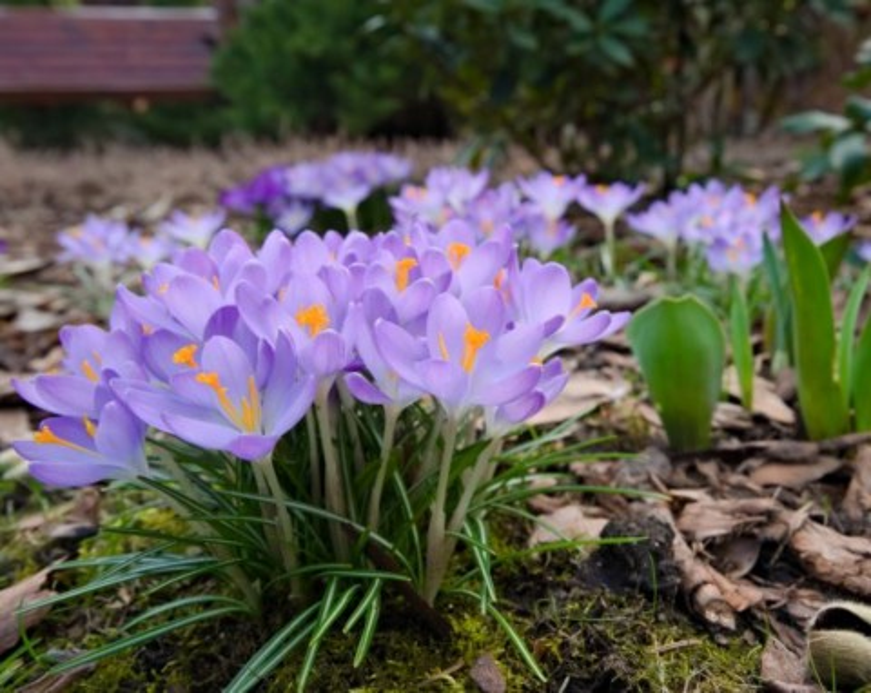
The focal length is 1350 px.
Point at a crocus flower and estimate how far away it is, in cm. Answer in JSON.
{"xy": [227, 396], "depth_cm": 33.0}
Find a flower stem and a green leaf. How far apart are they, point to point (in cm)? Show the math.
Flower stem: at (440, 517), depth ≈ 36.2 cm
Green leaf: at (813, 332), depth ≈ 45.7 cm
Offset in the image plane ≈ 13.6 cm
Depth offset = 45.7 - 36.2 = 9.5 cm
Straight-line distance = sqrt(offset in the image plane^2 + depth offset^2) = sqrt(13.6^2 + 9.5^2) = 16.6 cm
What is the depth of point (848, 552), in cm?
41.0
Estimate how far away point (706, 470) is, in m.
0.468
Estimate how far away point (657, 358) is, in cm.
46.0
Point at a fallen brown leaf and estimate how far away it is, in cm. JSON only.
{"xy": [795, 472], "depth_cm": 46.0}
